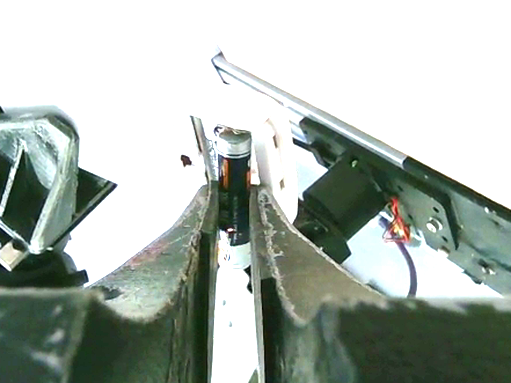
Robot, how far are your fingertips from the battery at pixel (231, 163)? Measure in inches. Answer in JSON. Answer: {"estimate_in": 0.6}
